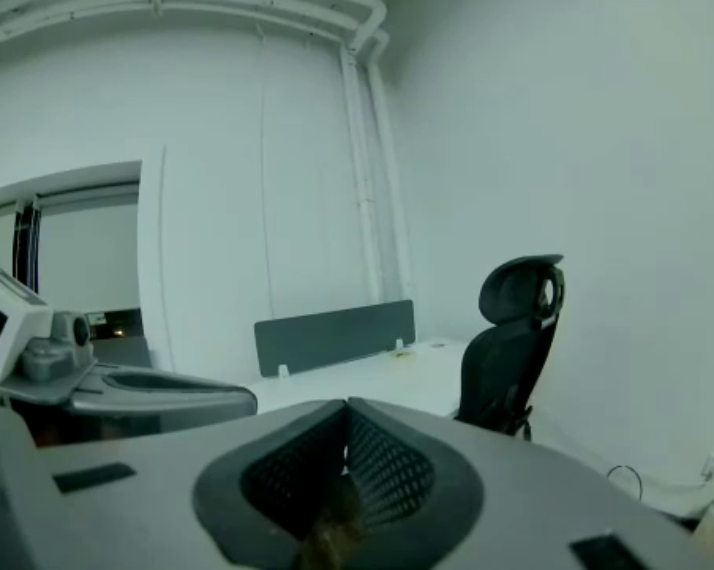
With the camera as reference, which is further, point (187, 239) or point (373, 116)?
point (373, 116)

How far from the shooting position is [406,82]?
131.2cm

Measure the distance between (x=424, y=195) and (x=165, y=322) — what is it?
145.7 cm

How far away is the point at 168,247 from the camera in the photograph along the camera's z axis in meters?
0.849

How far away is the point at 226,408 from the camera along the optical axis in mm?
113

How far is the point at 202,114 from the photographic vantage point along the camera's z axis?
0.916 m

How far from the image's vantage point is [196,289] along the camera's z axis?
90.2 centimetres

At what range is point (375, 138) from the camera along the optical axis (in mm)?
1377

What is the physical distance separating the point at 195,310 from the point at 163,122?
932 millimetres

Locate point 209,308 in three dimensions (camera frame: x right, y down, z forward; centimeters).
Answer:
(-63.0, 10.2, 92.3)

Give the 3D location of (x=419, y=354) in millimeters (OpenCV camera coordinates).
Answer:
(299, 332, 1108)

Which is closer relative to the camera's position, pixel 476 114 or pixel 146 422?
pixel 146 422

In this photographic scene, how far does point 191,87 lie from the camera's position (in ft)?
2.883

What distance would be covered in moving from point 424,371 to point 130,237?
146.7cm

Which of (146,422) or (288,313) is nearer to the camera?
(146,422)

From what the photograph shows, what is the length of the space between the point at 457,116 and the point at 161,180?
4.888 ft

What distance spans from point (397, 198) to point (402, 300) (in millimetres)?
597

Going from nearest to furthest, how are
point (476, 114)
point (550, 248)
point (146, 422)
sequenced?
point (146, 422), point (550, 248), point (476, 114)

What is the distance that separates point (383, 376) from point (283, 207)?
88.7cm

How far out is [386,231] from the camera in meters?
1.354

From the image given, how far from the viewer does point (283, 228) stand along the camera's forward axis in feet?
3.599

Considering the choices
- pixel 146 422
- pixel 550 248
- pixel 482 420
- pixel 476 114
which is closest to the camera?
pixel 146 422

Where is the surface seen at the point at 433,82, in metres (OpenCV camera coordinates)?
(0.466, -1.204, 1.151)
